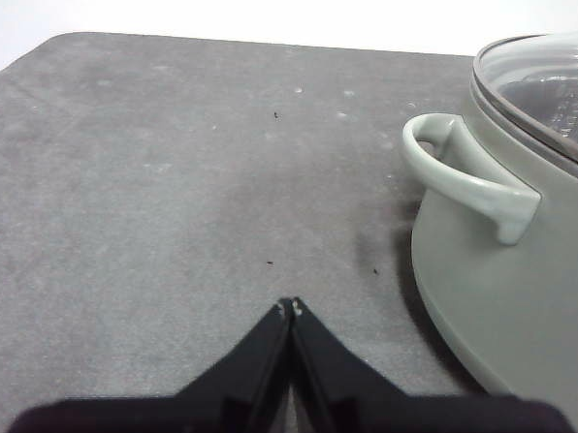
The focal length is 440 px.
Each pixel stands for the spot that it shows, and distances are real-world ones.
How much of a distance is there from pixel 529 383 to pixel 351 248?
0.506ft

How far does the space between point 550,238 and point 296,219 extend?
0.203 metres

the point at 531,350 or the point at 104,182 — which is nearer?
the point at 531,350

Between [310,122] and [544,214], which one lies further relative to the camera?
[310,122]

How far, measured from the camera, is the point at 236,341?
0.251 m

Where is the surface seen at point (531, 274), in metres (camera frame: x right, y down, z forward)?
(0.097, 0.023, 0.177)

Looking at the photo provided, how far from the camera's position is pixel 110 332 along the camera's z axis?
250 mm

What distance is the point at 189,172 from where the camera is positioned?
392 mm

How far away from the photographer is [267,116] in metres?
0.498

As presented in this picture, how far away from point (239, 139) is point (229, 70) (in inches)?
8.05

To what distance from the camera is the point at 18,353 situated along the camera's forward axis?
0.773ft

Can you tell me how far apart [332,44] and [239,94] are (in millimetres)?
271

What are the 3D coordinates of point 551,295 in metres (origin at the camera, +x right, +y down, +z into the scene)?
(0.102, 0.031, 0.171)

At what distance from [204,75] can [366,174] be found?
29.8cm

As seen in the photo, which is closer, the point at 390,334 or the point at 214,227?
the point at 390,334

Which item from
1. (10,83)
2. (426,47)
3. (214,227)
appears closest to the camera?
(214,227)

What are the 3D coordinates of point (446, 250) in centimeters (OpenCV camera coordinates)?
(8.0, 1.7, 22.3)

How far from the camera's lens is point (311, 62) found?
66.0cm

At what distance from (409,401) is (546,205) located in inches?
5.45

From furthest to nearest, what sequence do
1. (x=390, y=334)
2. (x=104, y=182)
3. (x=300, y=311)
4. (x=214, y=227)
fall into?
(x=104, y=182) → (x=214, y=227) → (x=390, y=334) → (x=300, y=311)

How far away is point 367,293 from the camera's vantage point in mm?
287

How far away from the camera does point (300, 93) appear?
1.841ft

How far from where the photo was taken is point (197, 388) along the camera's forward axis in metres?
0.081
